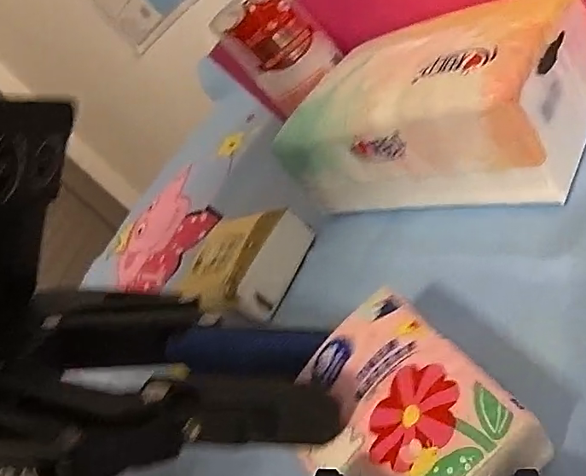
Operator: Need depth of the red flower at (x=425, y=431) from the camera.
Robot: 0.112 m
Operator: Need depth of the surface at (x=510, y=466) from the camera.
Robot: 0.100 m
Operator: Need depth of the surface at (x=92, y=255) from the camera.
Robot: 1.530 m
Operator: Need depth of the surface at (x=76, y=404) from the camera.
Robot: 0.122 m
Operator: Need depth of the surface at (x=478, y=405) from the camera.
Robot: 0.108 m
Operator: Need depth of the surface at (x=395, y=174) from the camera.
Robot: 0.206 m
